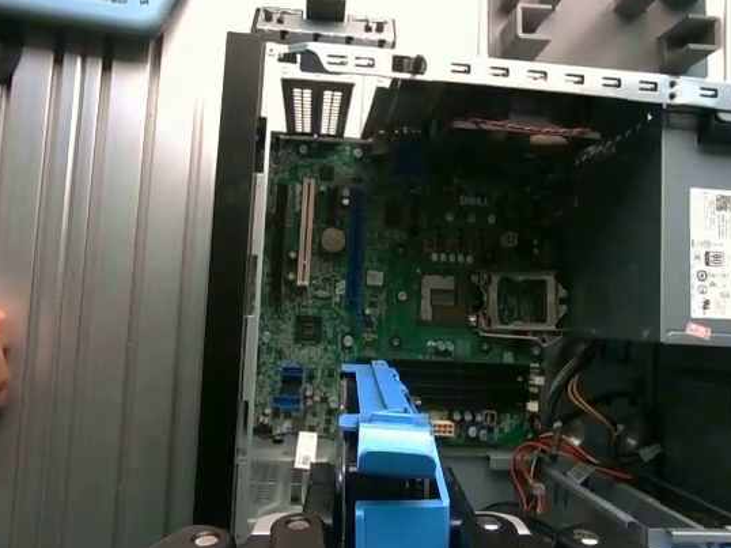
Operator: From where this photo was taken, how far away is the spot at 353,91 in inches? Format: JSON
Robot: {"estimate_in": 14.0}
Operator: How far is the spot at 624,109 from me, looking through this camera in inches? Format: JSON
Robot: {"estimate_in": 12.8}
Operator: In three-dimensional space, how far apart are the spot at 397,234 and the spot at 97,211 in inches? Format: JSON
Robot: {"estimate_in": 9.9}
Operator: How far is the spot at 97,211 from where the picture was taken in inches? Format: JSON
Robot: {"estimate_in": 17.4}
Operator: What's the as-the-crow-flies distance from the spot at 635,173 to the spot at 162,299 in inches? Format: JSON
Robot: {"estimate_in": 14.4}
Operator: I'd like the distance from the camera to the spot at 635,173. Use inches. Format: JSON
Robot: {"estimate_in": 13.8}
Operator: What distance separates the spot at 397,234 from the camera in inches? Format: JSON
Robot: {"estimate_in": 17.6}
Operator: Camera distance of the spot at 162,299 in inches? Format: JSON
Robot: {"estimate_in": 17.4}
